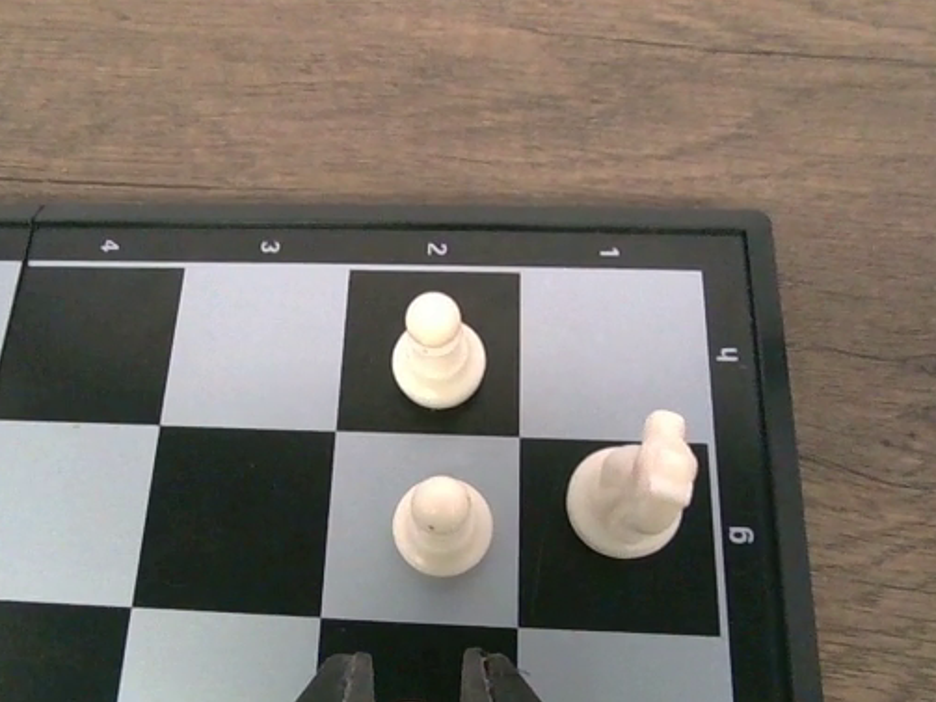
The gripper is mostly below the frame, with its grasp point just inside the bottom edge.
I'm trying to aim at the small pawn at (438,358) — tell me the sideways and up/down shift.
3 millimetres right, then 33 millimetres up.
The distance from the gripper fingertips to the board at (120,447) is what?
70 millimetres.
Is the small pawn at (438,358) beyond where the jaws end up after a 30 millimetres advance along their pointing direction?
Yes.
